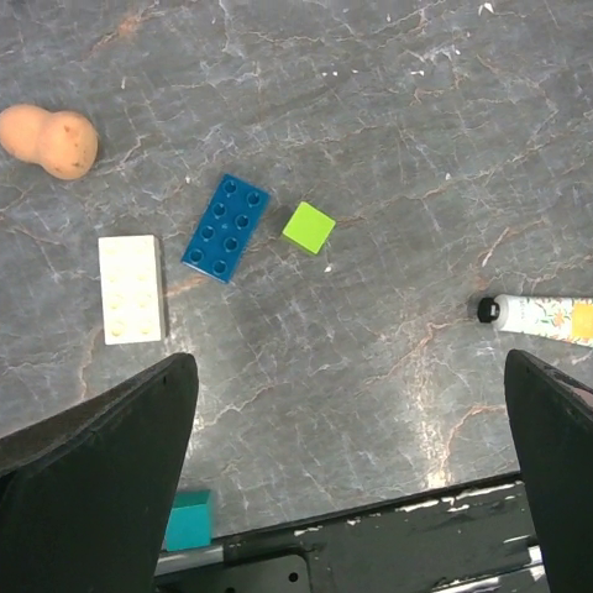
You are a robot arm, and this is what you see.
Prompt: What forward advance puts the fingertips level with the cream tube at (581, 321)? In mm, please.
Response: Something like 143mm.

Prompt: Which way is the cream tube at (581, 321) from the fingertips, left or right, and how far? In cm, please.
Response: Around 16cm to the right.

